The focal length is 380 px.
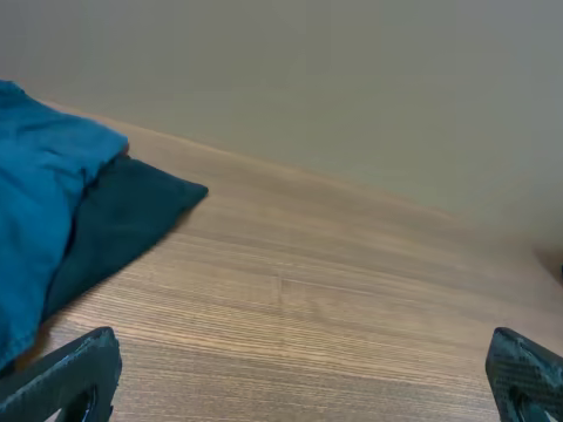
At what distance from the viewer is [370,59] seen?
1.787 feet

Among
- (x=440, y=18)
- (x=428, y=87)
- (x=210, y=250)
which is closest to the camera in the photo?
(x=210, y=250)

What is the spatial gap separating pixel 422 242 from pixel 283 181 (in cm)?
23.1

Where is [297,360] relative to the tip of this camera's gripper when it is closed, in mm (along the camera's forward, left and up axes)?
(216, -8, -89)

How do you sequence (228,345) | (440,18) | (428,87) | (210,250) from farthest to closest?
(428,87)
(440,18)
(210,250)
(228,345)

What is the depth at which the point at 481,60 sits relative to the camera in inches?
21.45

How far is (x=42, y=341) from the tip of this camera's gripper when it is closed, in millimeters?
241

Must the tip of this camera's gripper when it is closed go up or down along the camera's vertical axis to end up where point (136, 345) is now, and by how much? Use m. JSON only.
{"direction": "down", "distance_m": 0.063}

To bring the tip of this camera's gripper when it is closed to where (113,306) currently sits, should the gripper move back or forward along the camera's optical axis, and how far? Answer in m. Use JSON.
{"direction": "forward", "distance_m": 0.208}

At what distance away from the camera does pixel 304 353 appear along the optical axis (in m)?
0.319

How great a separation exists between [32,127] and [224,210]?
231 millimetres

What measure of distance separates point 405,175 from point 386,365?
391mm

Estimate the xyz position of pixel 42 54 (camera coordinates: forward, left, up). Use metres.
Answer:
(0.539, 0.325, 0.214)

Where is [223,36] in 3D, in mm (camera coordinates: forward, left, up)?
(529, 79, 240)

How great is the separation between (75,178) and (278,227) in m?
0.221

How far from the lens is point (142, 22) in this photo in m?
0.519

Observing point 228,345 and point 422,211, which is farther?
point 422,211

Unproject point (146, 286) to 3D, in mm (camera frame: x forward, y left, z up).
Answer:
(330, 114, -64)

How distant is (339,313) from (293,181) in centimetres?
27.3

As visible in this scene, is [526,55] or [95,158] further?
[526,55]

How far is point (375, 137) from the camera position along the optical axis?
0.610 m

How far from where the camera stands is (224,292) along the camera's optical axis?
1.154ft

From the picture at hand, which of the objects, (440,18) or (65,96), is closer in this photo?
(440,18)

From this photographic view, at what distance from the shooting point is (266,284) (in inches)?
14.88

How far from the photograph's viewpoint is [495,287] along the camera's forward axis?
1.680 feet

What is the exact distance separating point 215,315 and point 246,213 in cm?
17.3

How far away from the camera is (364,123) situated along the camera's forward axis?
597 mm
